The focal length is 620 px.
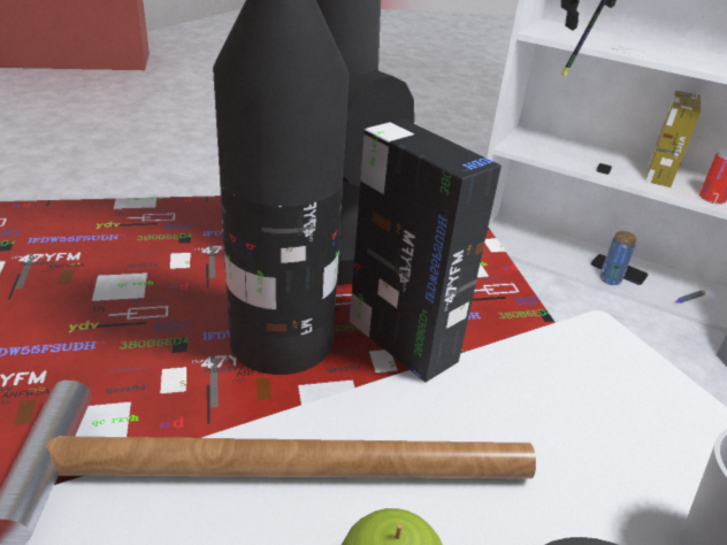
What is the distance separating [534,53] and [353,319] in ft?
4.784

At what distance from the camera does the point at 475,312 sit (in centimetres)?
59.4

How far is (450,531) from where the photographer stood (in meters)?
0.400

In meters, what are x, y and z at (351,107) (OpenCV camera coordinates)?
(-0.010, -0.134, 0.509)

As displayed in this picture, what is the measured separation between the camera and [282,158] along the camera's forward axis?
39.9cm

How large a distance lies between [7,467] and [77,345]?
0.121 metres

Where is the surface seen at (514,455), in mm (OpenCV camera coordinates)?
(103, 125, 424)

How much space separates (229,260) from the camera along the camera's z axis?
46.6 centimetres

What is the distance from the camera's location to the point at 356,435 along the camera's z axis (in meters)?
0.460

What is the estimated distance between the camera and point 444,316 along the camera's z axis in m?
0.477

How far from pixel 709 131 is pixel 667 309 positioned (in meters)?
0.488

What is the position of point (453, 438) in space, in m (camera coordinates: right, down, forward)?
(0.067, 0.124, 0.464)

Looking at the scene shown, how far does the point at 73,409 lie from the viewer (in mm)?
433

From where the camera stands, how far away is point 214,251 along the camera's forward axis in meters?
0.647

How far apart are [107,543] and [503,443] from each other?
0.260 m

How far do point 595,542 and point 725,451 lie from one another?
0.325ft

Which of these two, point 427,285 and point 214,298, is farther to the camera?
point 214,298

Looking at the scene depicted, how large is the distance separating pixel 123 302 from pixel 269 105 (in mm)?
278

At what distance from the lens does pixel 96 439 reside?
41.0 cm
